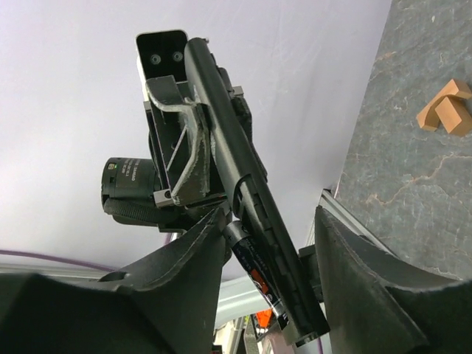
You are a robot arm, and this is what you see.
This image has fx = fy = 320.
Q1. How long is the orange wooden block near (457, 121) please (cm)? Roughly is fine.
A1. Maybe 6 cm.

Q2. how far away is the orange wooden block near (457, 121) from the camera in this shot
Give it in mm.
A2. The depth is 407 mm.

